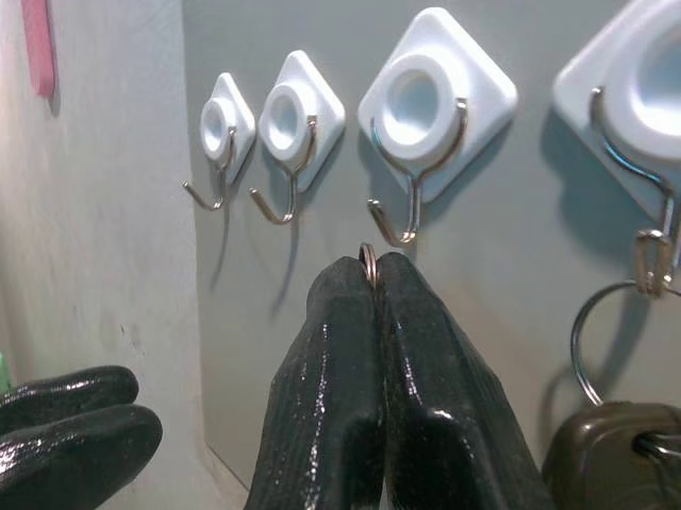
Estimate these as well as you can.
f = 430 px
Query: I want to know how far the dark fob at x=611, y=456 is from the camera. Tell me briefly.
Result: 7.8 cm or so.
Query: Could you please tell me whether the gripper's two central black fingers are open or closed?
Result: Closed, with the tips together.
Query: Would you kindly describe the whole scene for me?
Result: Four white diamond-shaped hooks with metal wire hangers are mounted in a row on a grey surface. A metal ring with a dark object hangs from the rightmost hook, and shiny black gripper fingers reach in from the bottom. A pale wall is visible on the left.
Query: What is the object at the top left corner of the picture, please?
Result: A pink strip with a rounded end.
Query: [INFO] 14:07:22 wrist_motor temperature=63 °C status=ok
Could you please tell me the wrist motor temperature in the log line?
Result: 63 °C
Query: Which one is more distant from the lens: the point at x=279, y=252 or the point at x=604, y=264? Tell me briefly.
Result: The point at x=279, y=252 is deeper.
